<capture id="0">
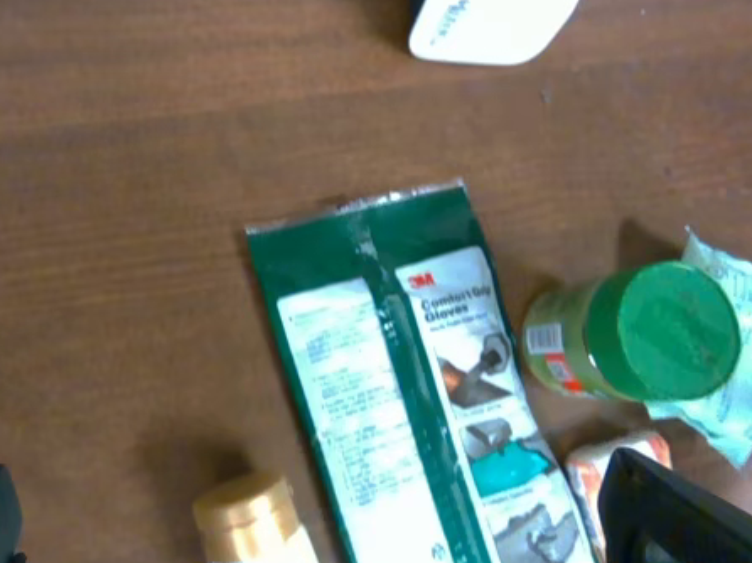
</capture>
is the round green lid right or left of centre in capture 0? Right
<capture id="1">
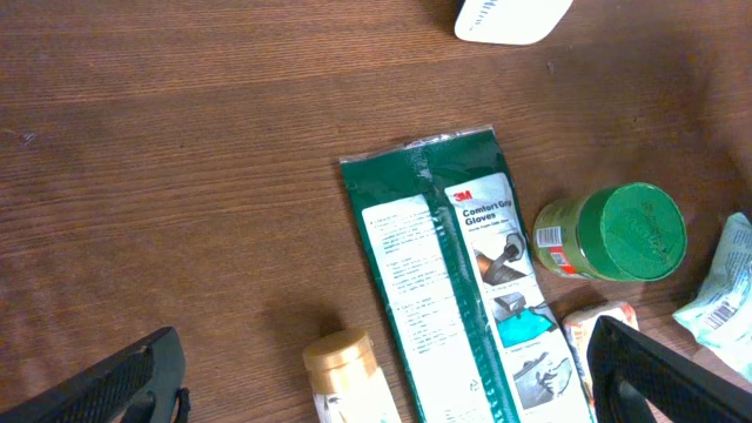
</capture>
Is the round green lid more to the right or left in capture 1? Right
